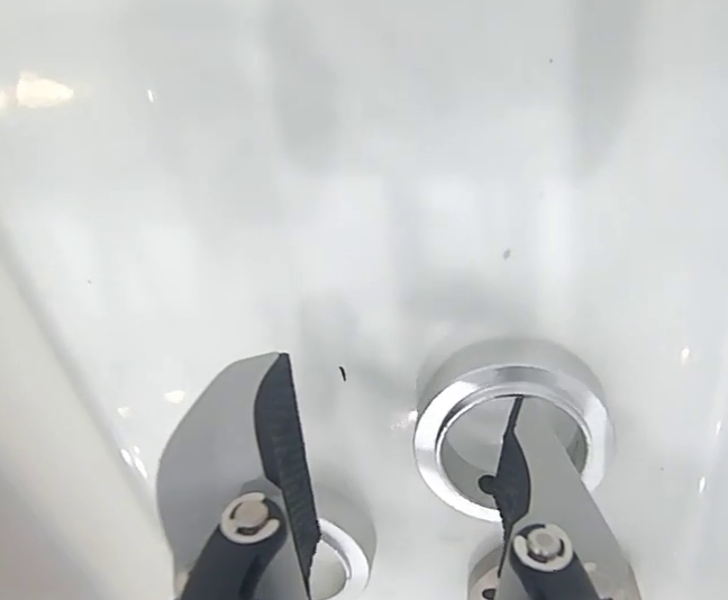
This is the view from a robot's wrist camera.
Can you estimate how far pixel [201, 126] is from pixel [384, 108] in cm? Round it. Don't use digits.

four centimetres

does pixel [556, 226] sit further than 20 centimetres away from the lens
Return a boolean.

false

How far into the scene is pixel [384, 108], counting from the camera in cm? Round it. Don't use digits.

twelve centimetres

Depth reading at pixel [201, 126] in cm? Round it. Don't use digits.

thirteen centimetres

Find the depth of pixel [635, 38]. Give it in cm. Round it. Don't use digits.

eleven centimetres

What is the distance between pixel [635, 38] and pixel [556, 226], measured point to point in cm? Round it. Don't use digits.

four centimetres

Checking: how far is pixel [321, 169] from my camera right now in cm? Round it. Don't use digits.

thirteen centimetres

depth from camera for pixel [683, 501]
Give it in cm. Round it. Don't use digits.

fourteen centimetres

